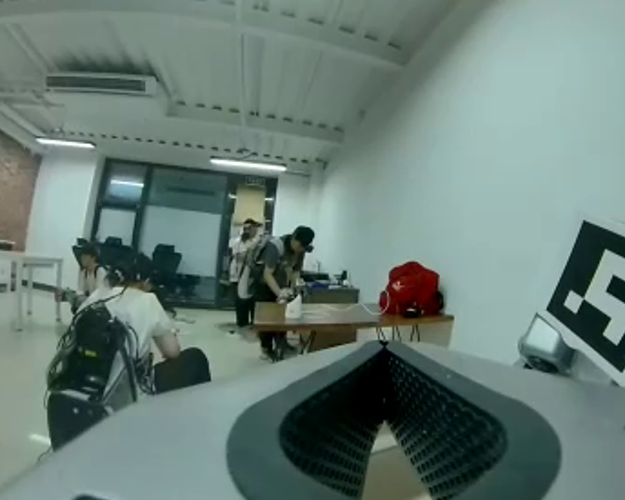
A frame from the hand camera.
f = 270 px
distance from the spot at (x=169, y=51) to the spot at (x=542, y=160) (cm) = 318
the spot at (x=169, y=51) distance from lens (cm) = 225
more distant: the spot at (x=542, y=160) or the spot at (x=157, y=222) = spot at (x=157, y=222)
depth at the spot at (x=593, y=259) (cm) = 8
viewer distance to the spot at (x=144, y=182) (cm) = 427
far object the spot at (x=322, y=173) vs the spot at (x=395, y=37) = spot at (x=322, y=173)
